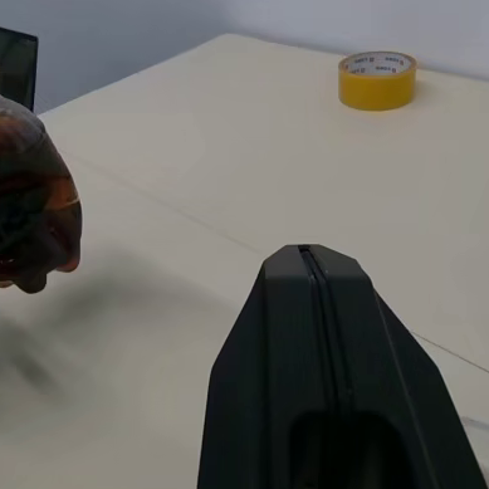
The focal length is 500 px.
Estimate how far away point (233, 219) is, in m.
0.420
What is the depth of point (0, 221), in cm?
26.3
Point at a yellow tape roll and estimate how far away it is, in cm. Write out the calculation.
Position in the image: (376, 81)
Edge pixels: (340, 81), (414, 81)
Apparent size = 414 − 340 = 74 px
Real size ≈ 8.1 cm
Depth = focal length × real size / apparent size = 500 × 8.1 / 74 = 54.7 cm
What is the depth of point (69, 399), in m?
0.294
